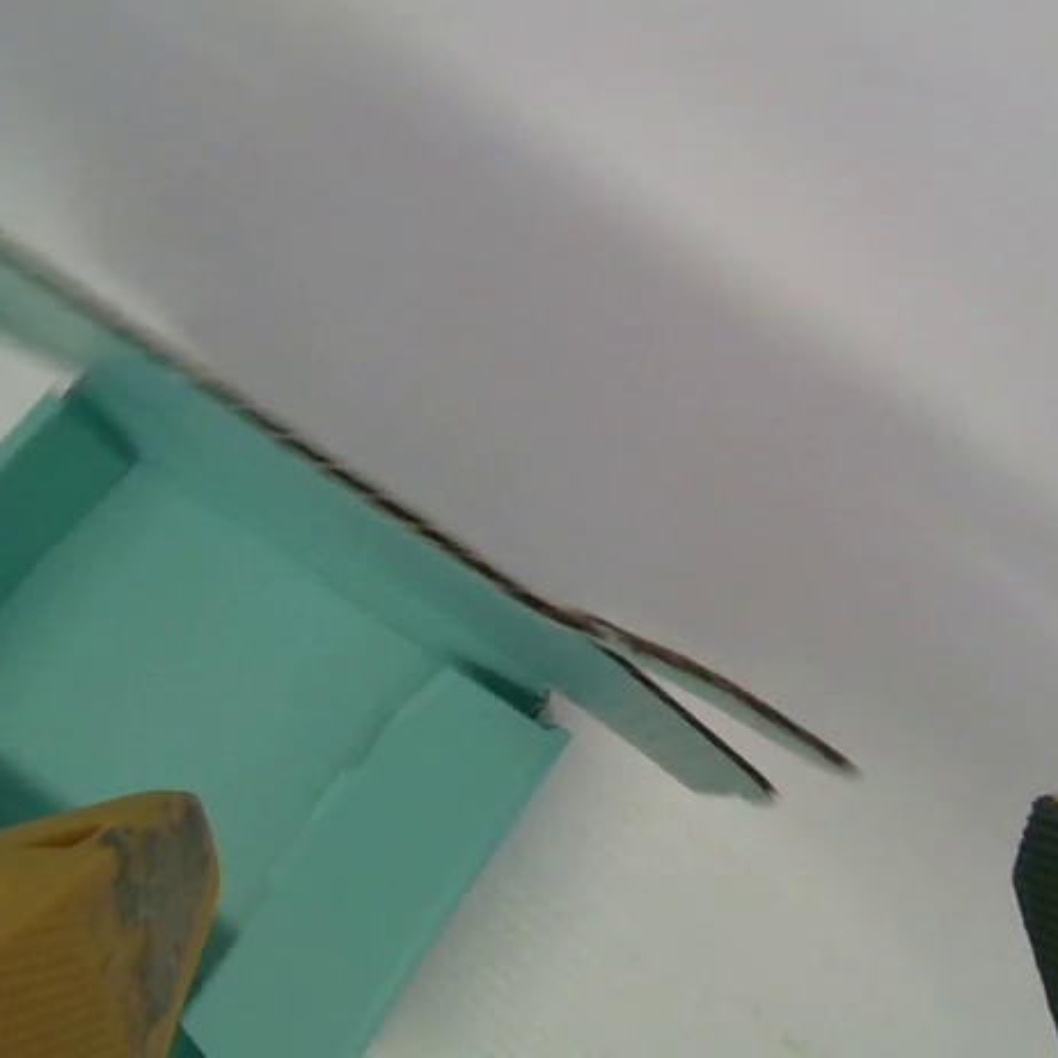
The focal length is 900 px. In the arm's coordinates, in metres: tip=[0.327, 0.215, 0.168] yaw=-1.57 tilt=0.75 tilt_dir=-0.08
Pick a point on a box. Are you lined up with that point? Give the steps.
Box: pixel (159, 598)
Spot straight below the gripper: (577, 803)
Error right in the image ≈ -0.118 m
Error up in the image ≈ 0.055 m
Image right, in the arm's axes = (cos(yaw), sin(yaw)) = (cos(-1.57), sin(-1.57)) = (0.001, -1.000)
Image up, in the arm's axes = (-sin(yaw), cos(yaw)) = (1.000, 0.001)
Move = error right × image right + error up × image up = -0.118 × (0.001, -1.000) + 0.055 × (1.000, 0.001) = (0.055, 0.118) m
Target = tip + move = (0.327, 0.215) + (0.055, 0.118) = (0.382, 0.333) m
Length of the move = √(0.055² + 0.118²) = 0.130 m
Lined up (within 0.02 m)? 0.130 ≥ 0.02, so no
